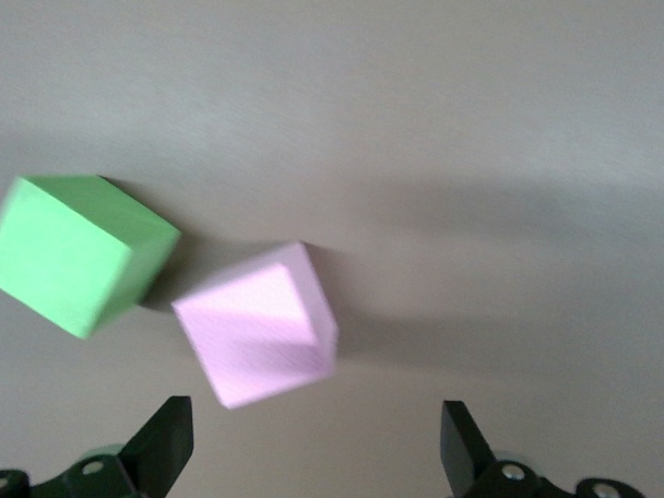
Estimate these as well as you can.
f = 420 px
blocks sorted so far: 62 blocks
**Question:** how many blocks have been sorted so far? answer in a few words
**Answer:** 62 blocks

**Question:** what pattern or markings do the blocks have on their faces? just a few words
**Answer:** none, they're plain

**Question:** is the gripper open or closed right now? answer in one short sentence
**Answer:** the gripper is open.

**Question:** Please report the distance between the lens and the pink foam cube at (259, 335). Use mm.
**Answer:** 209 millimetres

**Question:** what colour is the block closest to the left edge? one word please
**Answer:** green

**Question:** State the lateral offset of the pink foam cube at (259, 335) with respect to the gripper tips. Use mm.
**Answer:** 32 millimetres left

